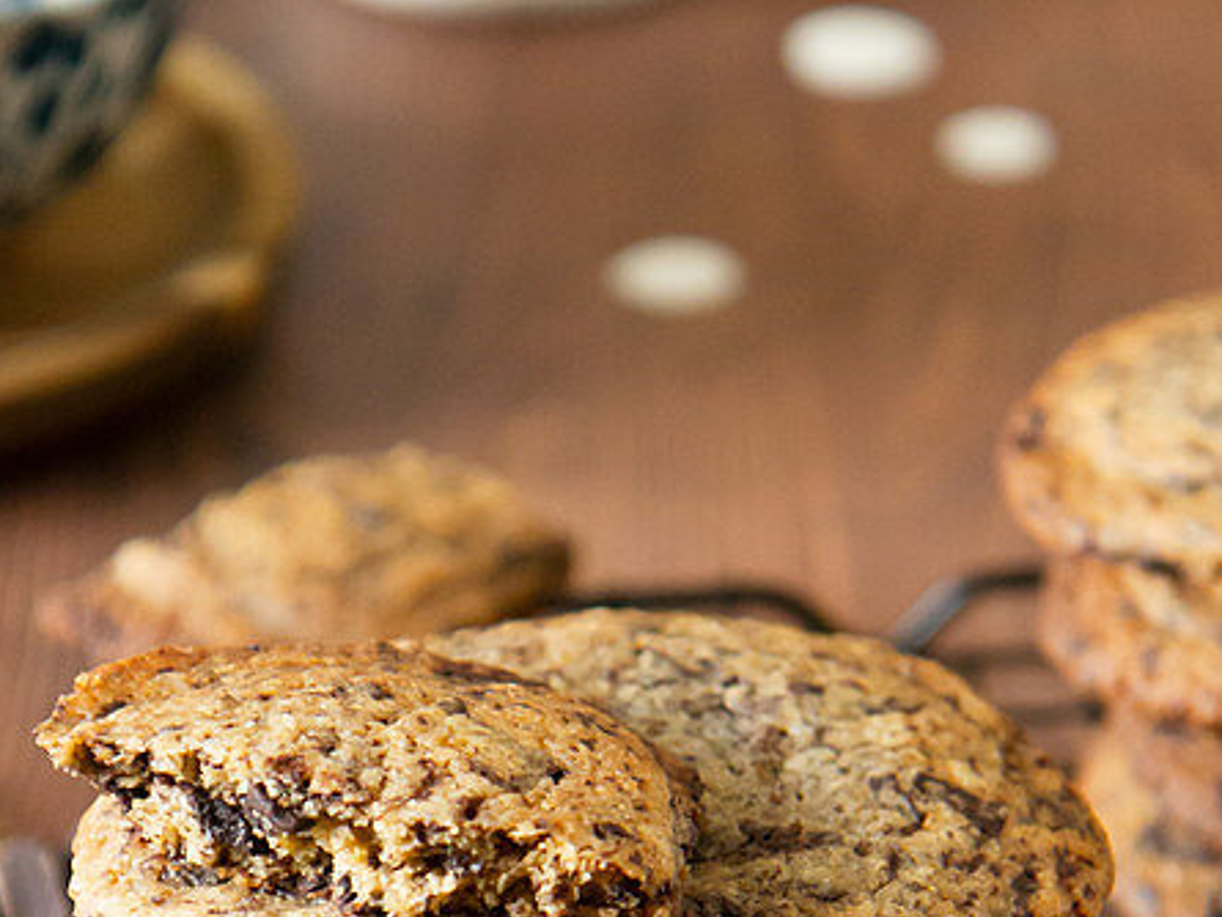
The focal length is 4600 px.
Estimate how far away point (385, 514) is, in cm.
59.2
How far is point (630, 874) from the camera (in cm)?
42.8
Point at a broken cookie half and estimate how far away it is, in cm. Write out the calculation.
Location: (391, 794)
Edges: (53, 717), (682, 860)
Span in pixels = √((682 - 53)² + (860 - 717)²) = 645 px
Real span ≈ 6.1 cm
Distance from the camera = focal length × real span / span in pixels = 4600 × 6.1 / 645 = 43.5 cm
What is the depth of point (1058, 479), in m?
0.530
